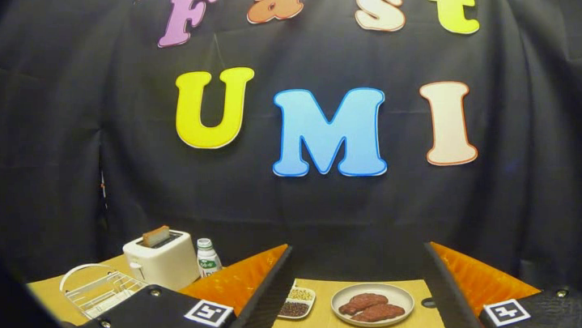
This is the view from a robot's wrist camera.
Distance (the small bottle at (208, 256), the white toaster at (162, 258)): 122mm.
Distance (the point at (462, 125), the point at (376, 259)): 544mm.
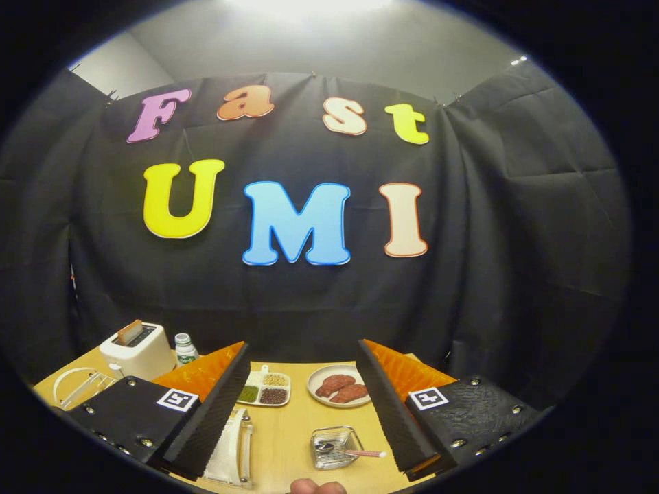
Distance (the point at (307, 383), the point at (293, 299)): 304mm.
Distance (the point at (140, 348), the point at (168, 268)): 347mm.
